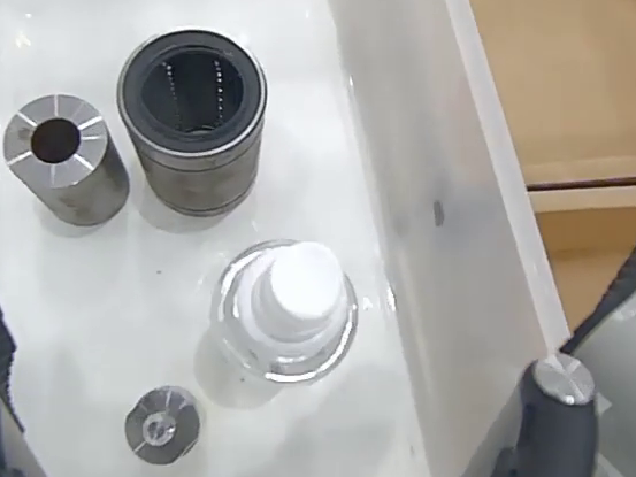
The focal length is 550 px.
Camera-to-small round metal stud @ (162, 424) range?
(A) 34.6 centimetres (B) 18.0 centimetres (C) 66.5 centimetres
=> B
the small round metal stud @ (162, 424) broader than 5 centimetres
(A) Yes (B) No
=> B
How far is it from the dark bore @ (59, 152) over to the small round metal stud @ (162, 424)?
(A) 4.7 centimetres (B) 7.1 centimetres (C) 3.1 centimetres (D) 10.9 centimetres
=> D
Let me know the depth of the dark bore @ (59, 152).
(A) 12.4 centimetres (B) 21.1 centimetres
=> B
